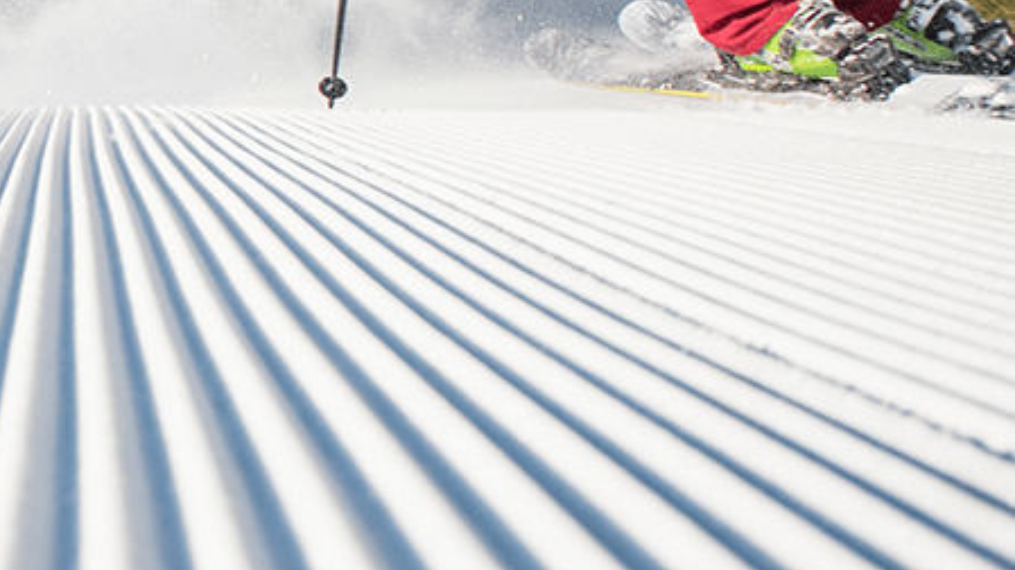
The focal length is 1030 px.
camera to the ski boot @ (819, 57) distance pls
171.9 cm or so.
